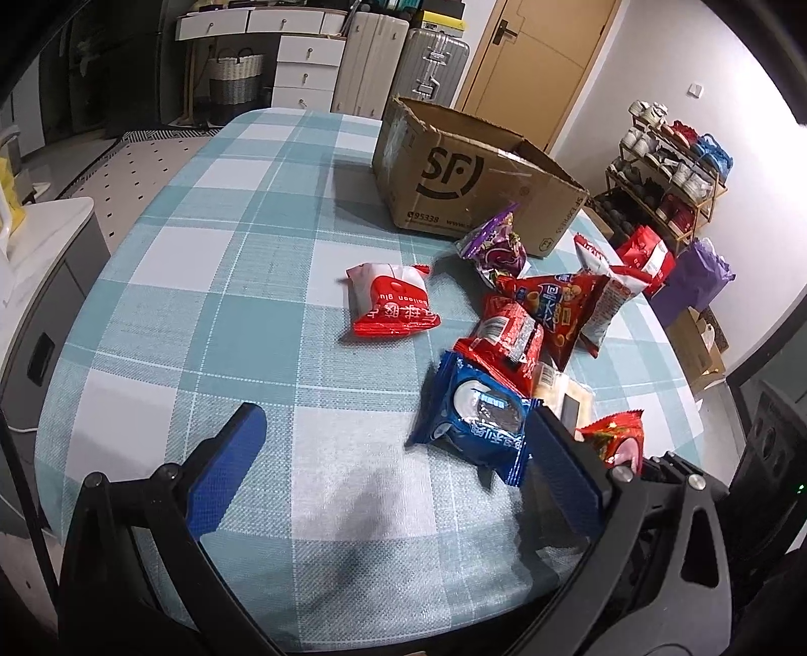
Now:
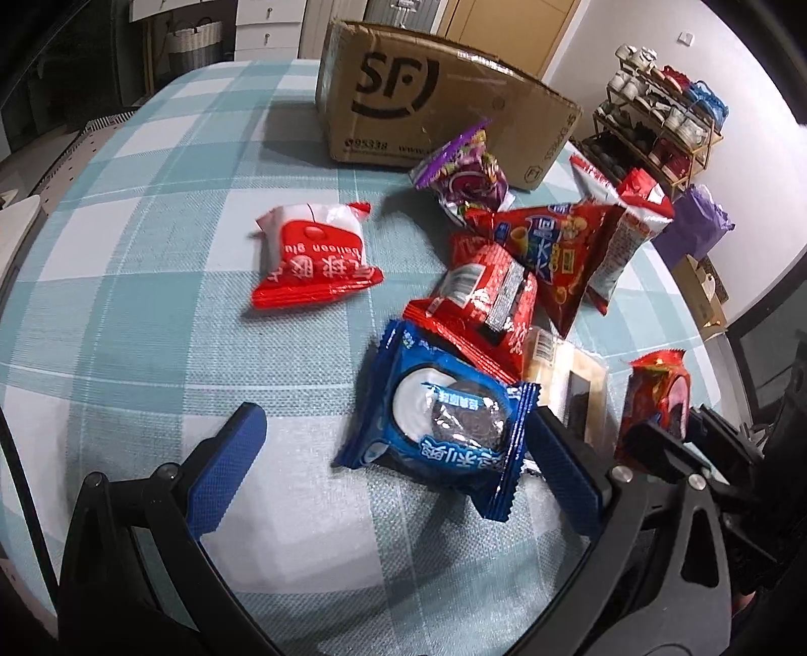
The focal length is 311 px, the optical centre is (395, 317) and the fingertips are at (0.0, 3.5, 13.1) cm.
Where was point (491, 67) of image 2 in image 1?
[521, 162]
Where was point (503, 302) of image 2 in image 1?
[520, 343]
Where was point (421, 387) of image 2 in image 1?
[470, 391]
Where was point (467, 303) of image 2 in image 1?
[497, 342]
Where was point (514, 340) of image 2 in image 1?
[526, 369]
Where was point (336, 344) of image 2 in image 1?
[407, 365]
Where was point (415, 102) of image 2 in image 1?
[463, 188]
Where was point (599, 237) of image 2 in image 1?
[590, 300]
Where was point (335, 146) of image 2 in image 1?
[399, 216]
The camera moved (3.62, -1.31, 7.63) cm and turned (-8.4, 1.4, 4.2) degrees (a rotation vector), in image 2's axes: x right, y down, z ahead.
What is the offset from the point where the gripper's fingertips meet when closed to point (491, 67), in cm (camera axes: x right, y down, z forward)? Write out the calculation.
Match in image 1: (521, 162)
Lens distortion: too large to triangulate
Depth by eye ≈ 17.3 cm
Right of the camera ≈ 7.4 cm
Down from the camera ≈ -19.3 cm
From the fingertips = (right, down, depth) - fingertips = (7.4, -19.3, 17.3) - (0.0, 3.5, 13.1) = (7.4, -22.8, 4.2) cm
Between the fingers? no
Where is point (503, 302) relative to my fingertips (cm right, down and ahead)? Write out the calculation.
Match in image 1: (520, 343)
Lens distortion: too large to triangulate
Depth by eye ≈ 16.3 cm
Right of the camera ≈ 5.9 cm
Down from the camera ≈ -0.9 cm
From the fingertips = (right, down, depth) - fingertips = (5.9, -0.9, 16.3) - (0.0, 3.5, 13.1) = (5.9, -4.4, 3.2) cm
Between the fingers? no
